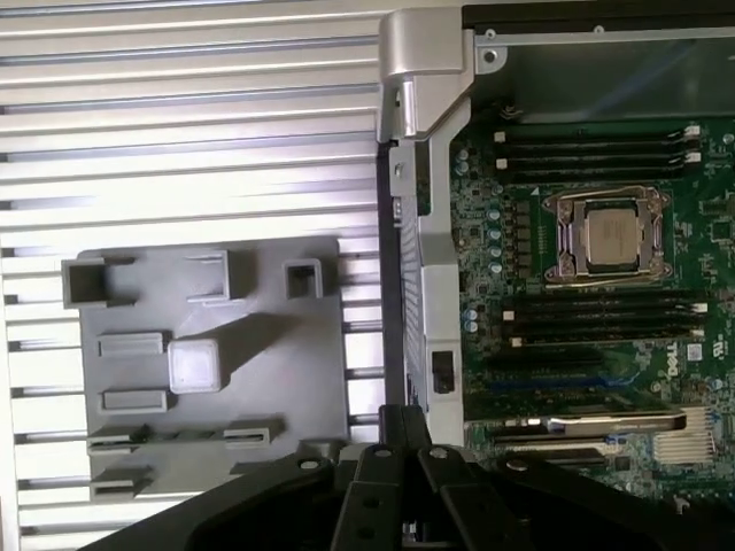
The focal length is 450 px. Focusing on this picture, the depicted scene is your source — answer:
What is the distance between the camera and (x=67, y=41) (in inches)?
14.99

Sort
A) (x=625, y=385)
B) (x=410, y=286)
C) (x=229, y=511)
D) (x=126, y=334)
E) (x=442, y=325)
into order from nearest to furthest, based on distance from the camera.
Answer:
(x=229, y=511)
(x=442, y=325)
(x=410, y=286)
(x=625, y=385)
(x=126, y=334)

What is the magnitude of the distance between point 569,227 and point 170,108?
34.2 centimetres

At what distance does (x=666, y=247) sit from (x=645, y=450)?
0.537 feet

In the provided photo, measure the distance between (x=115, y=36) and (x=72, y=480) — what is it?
1.255 ft

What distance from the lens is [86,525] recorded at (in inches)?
15.17

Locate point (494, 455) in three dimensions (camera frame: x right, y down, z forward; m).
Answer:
(0.102, 0.140, 0.361)

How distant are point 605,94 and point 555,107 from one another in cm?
3.5

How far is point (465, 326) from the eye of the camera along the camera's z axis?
0.355 metres

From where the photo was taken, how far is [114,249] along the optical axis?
14.77 inches

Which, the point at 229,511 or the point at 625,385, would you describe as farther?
the point at 625,385

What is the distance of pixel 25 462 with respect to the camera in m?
0.384

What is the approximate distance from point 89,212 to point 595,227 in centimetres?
41.6

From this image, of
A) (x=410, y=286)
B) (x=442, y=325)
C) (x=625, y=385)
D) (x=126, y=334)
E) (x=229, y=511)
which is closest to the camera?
(x=229, y=511)

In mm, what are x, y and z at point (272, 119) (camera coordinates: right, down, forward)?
(-79, -135, 379)

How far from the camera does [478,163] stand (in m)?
0.356

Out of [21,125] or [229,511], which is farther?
[21,125]

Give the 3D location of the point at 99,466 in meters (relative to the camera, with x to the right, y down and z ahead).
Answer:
(-0.224, 0.156, 0.375)

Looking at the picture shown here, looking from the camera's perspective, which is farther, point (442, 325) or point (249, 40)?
point (249, 40)

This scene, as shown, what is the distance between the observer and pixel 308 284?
1.172 feet

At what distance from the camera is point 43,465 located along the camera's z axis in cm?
38.4

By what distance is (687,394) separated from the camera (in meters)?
0.357

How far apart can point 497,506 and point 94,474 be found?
406 millimetres
